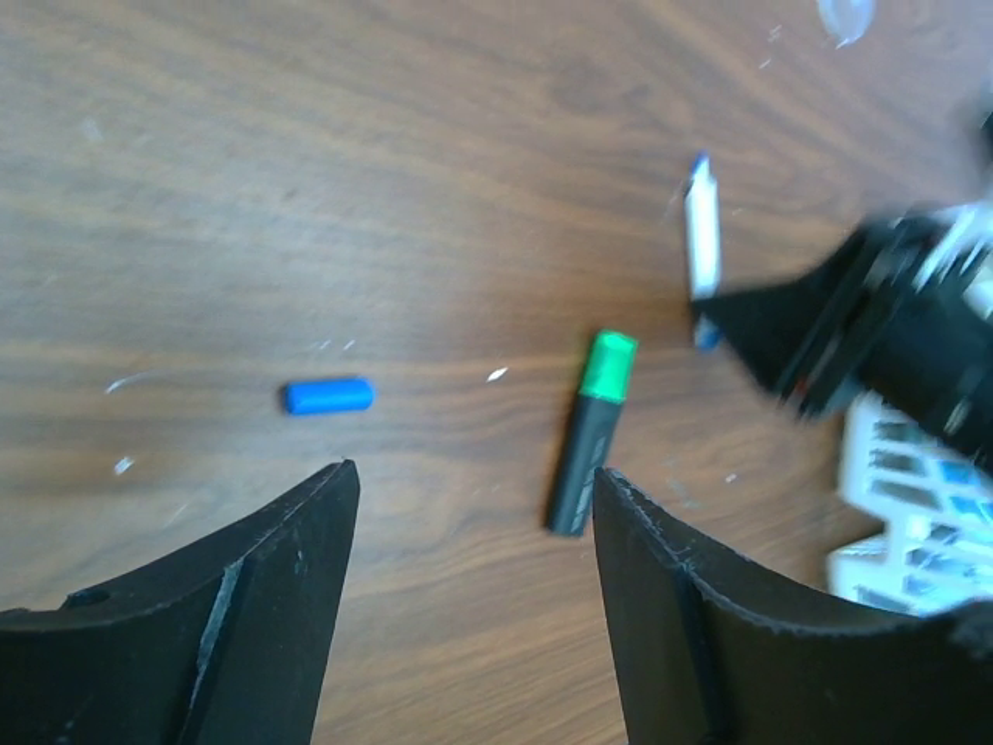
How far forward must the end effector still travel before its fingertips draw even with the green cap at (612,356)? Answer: Approx. 13.0 cm.
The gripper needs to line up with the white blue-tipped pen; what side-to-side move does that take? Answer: Right: 12.5 cm.
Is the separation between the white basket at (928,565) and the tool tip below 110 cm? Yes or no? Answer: Yes.
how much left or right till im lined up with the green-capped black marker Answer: Right: 5.6 cm.
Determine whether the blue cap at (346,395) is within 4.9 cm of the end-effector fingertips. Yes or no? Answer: No.
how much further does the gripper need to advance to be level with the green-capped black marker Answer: Approx. 11.4 cm.
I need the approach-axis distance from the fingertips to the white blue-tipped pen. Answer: Approx. 23.5 cm.
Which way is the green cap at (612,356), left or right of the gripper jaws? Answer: Right.
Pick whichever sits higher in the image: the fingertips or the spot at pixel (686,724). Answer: The fingertips.
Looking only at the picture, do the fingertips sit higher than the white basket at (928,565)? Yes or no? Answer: Yes.
